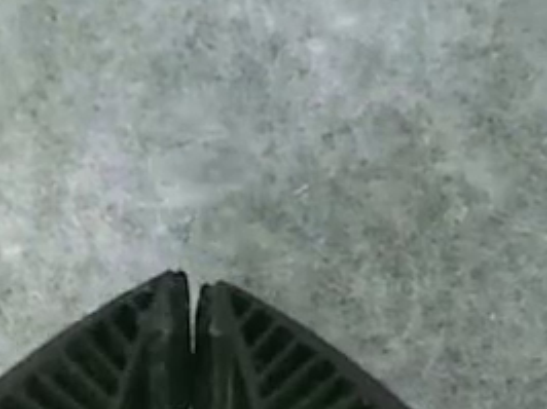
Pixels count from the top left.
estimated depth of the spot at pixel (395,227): 5.9in
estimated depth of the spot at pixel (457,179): 5.9in
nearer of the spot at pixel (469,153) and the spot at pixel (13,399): the spot at pixel (13,399)
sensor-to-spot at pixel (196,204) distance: 5.8in
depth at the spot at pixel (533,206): 6.0in
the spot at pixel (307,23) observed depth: 5.7in
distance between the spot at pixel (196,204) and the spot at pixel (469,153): 1.8in
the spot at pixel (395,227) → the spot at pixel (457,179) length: 0.5in
